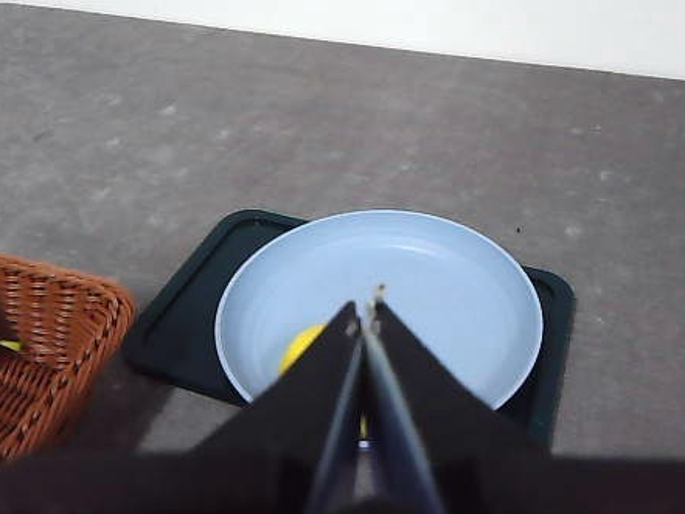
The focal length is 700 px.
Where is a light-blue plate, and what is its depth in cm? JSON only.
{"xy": [462, 294], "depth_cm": 46.4}
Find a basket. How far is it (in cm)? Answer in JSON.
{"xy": [13, 404], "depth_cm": 41.2}
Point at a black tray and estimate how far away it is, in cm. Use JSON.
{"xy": [171, 340], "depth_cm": 45.0}
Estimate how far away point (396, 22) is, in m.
0.791
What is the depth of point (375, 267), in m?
0.489
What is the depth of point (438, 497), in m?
0.071
